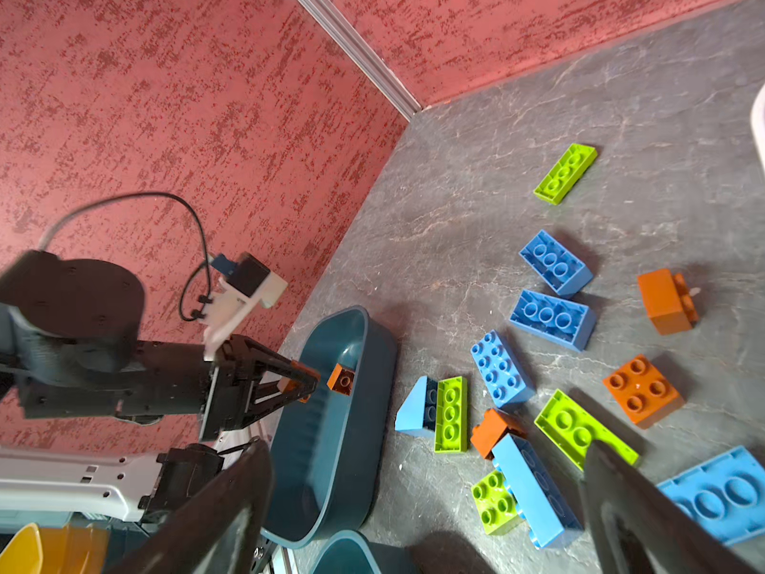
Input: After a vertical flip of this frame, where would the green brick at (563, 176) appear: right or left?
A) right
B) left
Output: A) right
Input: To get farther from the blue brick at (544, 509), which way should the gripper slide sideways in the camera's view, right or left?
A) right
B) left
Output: B) left
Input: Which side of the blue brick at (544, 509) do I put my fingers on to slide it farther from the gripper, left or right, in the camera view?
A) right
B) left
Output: B) left
